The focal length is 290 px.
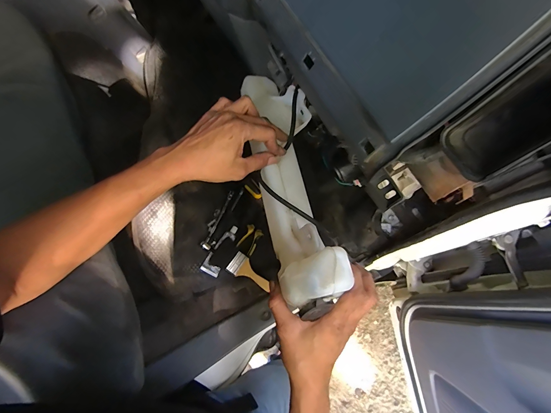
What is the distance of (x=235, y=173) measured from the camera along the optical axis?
383mm

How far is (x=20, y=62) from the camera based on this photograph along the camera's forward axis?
471 millimetres

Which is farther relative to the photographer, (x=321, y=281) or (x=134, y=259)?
(x=134, y=259)

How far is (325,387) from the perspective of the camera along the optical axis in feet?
1.155

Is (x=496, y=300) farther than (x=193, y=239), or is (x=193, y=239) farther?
(x=193, y=239)

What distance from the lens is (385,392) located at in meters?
1.236

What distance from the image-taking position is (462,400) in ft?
1.723

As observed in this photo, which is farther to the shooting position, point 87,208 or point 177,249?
point 177,249

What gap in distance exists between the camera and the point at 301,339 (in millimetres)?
350

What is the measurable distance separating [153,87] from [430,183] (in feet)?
2.283

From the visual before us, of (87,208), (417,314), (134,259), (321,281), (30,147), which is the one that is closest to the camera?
(321,281)

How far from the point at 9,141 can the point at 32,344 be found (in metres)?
0.303

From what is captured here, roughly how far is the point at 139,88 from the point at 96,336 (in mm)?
605

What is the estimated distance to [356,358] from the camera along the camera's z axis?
1.297 metres

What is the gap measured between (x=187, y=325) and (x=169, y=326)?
1.93 inches

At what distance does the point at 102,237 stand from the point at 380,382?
1.314 metres

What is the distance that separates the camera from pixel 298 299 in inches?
12.49

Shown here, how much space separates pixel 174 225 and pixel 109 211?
34.7 centimetres

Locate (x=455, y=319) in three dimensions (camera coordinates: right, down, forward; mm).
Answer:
(329, 206, 532)

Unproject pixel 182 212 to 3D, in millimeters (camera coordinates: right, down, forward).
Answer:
(-228, 15, 713)

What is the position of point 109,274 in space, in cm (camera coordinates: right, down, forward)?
(-23.5, 9.6, 41.1)

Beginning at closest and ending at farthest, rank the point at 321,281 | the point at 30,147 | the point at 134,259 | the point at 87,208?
1. the point at 321,281
2. the point at 87,208
3. the point at 30,147
4. the point at 134,259

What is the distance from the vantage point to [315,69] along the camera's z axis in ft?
0.997
